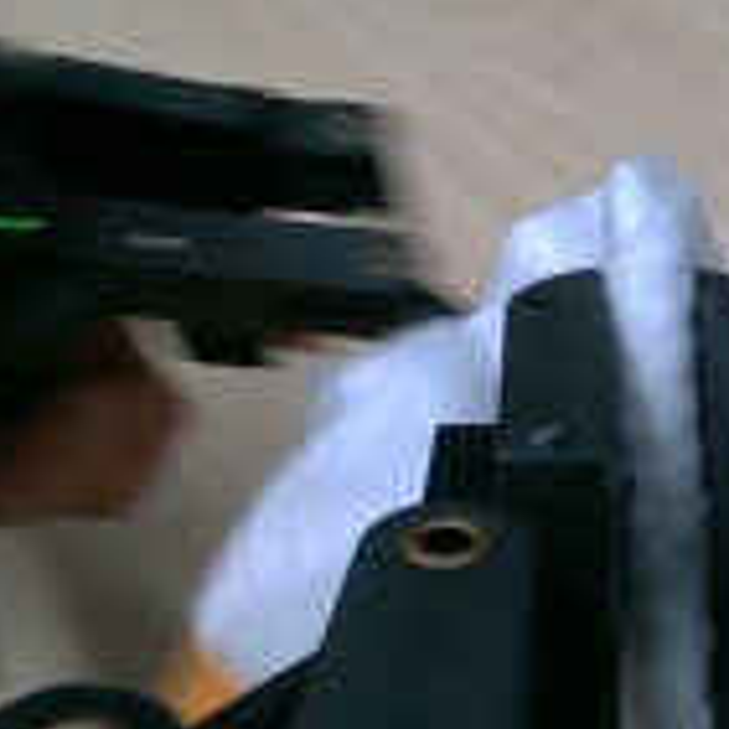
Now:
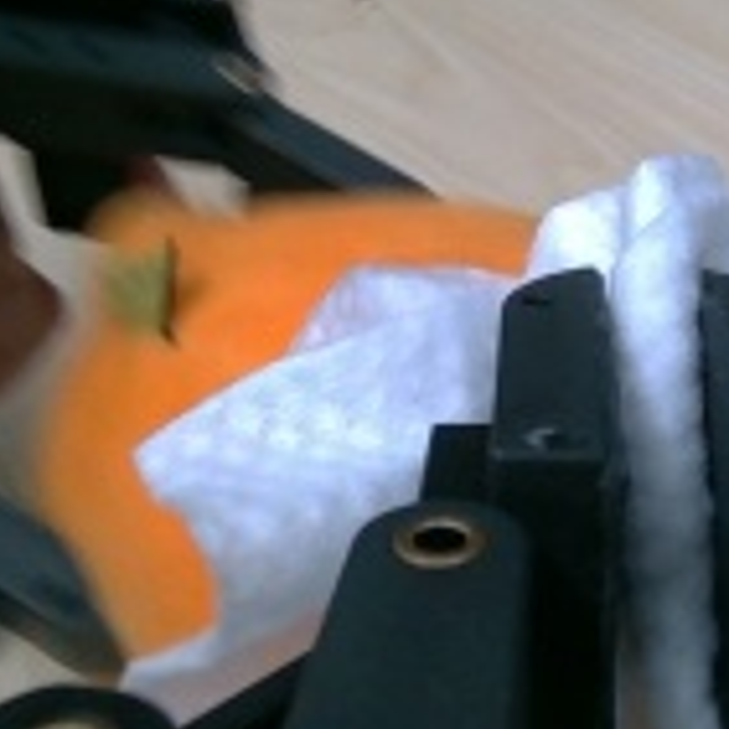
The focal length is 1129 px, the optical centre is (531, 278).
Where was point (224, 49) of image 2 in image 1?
moved
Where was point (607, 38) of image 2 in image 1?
out of view
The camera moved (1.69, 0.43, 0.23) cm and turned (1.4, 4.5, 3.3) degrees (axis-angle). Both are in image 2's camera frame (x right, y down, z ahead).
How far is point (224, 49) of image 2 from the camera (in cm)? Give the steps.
Same point in image 1: it moved, so can't triangulate
Estimated depth ≈ 19.0 cm
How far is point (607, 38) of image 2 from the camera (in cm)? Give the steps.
Same point in image 1: out of view, so can't triangulate
Estimated depth ≈ 37.2 cm
